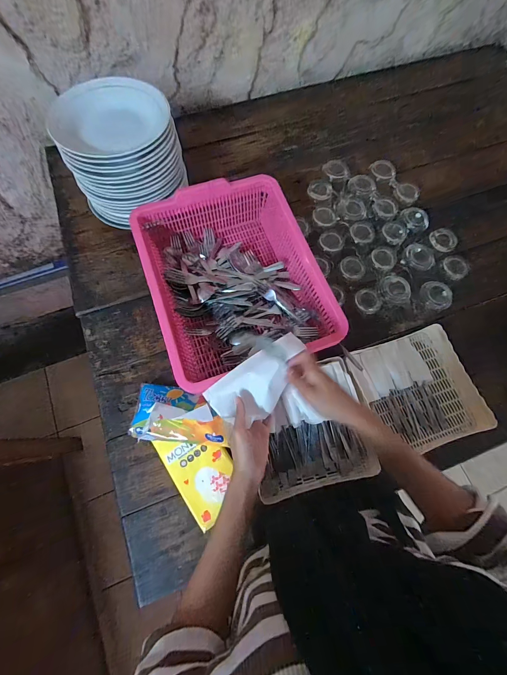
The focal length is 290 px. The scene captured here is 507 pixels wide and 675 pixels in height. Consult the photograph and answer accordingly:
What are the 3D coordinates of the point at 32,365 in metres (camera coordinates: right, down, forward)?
(-1.068, 0.137, 1.407)

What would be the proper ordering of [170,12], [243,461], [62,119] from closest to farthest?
1. [243,461]
2. [62,119]
3. [170,12]

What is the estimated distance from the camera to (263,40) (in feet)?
2.502

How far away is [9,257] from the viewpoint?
3.668 ft

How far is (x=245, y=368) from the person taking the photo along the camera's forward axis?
1.515 feet

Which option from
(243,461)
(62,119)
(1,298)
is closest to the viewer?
(243,461)

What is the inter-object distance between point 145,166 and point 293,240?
36.3cm

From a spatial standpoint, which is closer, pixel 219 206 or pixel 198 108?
pixel 219 206

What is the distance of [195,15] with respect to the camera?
0.670m

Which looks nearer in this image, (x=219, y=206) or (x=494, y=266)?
(x=219, y=206)

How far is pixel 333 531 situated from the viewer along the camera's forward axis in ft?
1.300

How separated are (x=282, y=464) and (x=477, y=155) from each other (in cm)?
98.7

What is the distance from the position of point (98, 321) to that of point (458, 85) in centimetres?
113.8

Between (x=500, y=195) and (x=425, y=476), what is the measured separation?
3.014 feet

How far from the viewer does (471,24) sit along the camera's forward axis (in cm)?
90.4

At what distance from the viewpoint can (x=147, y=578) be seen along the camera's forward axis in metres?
0.483

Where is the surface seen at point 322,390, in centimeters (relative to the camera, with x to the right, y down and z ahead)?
(8.7, 6.7, 37.1)

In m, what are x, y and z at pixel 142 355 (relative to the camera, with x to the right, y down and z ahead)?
(-0.234, 0.038, 0.614)

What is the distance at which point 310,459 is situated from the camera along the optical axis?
0.531 meters

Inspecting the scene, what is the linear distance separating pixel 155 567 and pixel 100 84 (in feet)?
2.896

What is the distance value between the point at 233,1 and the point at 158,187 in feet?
1.538

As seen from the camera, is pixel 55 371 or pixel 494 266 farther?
pixel 55 371

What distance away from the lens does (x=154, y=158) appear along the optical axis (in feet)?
2.041
